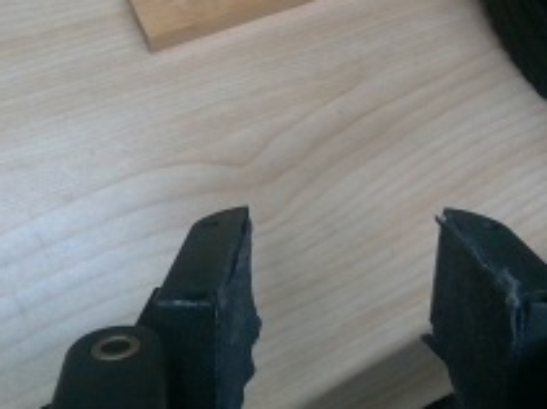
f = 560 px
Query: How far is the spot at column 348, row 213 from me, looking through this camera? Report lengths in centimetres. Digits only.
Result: 21.7
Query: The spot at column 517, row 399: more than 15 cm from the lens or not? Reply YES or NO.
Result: NO
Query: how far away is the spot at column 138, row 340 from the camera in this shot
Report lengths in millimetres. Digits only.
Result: 74
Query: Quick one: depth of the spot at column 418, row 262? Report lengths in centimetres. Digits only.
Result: 21.1
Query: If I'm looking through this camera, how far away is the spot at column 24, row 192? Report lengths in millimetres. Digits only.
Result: 210
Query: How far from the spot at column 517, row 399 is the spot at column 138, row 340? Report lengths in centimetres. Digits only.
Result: 5.2
